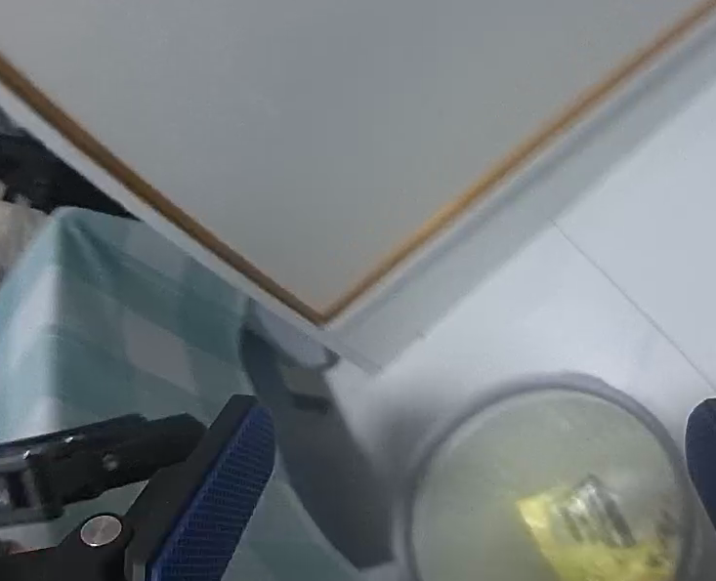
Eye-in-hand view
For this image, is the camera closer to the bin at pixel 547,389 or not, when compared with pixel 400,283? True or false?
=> true
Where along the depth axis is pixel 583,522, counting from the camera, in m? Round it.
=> roughly 0.48 m
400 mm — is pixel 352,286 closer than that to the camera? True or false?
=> false
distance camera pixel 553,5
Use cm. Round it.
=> roughly 51 cm
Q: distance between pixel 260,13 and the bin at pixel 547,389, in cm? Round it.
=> roughly 35 cm
